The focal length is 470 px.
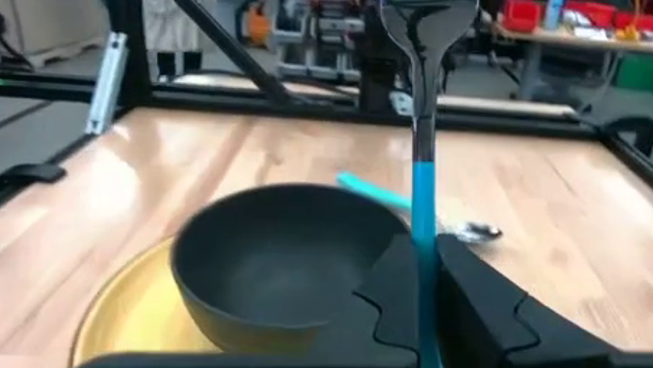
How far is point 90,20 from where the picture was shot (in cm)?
373.9

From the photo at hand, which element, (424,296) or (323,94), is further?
(323,94)

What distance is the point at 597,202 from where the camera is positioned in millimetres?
521

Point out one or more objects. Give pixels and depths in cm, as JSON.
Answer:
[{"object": "turquoise handle", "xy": [424, 214], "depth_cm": 10.1}]

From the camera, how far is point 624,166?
61.4cm

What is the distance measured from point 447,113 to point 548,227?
11.96 inches

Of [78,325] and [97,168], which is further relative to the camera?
[97,168]

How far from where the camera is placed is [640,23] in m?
2.165

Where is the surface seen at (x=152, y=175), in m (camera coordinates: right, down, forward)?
(-0.191, -0.010, 0.540)

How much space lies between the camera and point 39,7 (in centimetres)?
341.6

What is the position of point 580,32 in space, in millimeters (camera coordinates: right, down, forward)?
(1231, -736, 2112)

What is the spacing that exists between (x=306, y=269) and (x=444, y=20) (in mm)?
256

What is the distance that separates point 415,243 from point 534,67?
274.5cm

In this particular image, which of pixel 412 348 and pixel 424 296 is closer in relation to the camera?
pixel 412 348

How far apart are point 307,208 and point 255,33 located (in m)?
3.546

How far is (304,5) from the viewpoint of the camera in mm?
2282

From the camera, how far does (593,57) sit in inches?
113.63

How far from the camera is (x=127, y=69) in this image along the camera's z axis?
69.0 centimetres
